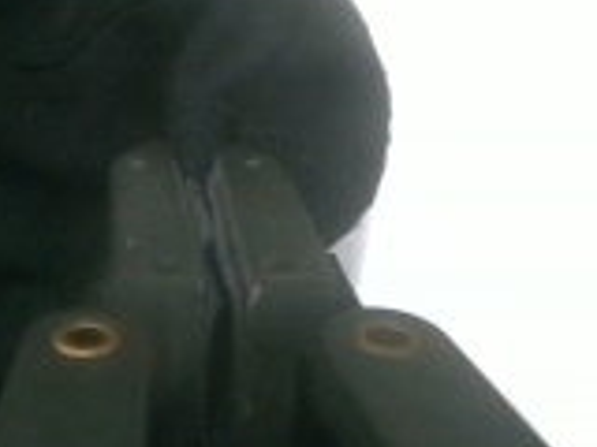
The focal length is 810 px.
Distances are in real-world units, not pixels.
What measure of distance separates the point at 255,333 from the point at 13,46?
73 mm

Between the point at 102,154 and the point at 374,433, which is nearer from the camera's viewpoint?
the point at 374,433

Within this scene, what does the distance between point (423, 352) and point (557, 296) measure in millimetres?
91

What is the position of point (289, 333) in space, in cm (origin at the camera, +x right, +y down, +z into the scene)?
(-0.1, 1.0, 8.0)

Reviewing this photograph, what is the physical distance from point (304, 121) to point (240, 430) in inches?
2.00

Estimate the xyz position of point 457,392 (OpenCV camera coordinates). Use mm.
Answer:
(12, 13, 68)

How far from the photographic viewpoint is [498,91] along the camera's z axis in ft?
0.54

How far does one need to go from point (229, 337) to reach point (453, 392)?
2.4cm

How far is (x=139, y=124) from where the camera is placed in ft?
0.41

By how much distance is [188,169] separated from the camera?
10.5 centimetres

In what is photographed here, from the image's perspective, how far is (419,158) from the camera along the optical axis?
0.16m

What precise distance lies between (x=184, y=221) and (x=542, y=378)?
85 millimetres

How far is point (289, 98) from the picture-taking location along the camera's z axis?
0.12 metres

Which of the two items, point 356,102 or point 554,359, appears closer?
point 356,102

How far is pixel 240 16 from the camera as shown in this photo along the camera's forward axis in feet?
0.38

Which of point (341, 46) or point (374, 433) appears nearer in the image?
point (374, 433)

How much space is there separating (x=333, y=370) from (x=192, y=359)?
0.02m

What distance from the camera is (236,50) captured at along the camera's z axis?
0.369 feet

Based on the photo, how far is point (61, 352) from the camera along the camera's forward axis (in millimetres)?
67

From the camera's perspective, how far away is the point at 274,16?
11.5 cm

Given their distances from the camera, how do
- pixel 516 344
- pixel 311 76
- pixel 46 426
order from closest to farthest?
pixel 46 426, pixel 311 76, pixel 516 344

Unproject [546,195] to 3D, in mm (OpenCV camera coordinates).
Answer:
(44, -6, 162)

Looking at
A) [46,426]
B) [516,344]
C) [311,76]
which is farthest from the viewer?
[516,344]
